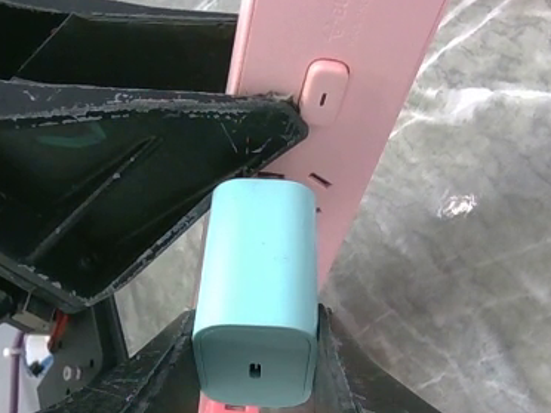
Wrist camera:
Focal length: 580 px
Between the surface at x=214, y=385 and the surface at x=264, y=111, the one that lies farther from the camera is the surface at x=264, y=111.
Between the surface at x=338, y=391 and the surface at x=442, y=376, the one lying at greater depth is the surface at x=442, y=376.
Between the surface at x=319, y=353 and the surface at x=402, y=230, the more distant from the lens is the surface at x=402, y=230.
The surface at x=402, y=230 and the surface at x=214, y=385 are 16.0 centimeters apart.
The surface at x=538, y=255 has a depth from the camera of 19.5 centimeters.
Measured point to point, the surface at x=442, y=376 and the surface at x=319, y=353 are 11.0 centimeters apart.
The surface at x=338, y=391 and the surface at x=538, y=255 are 13.0 centimeters apart.
